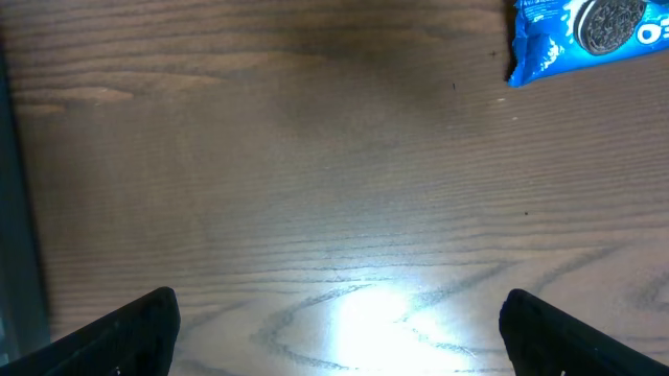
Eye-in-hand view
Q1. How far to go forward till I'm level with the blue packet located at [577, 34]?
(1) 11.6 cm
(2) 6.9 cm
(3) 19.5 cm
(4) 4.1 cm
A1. (3)

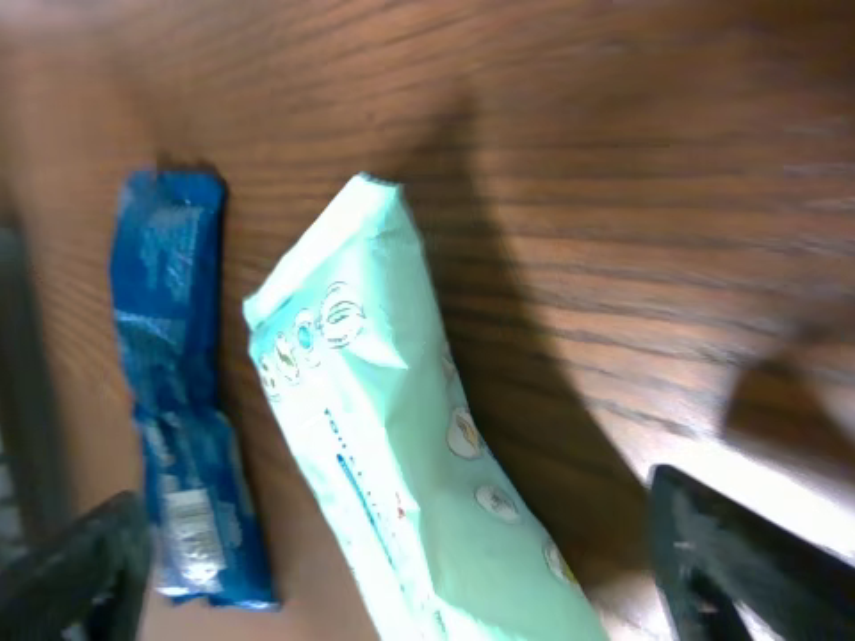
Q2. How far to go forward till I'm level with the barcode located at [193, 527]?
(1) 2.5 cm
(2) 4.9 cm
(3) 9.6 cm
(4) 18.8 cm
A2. (3)

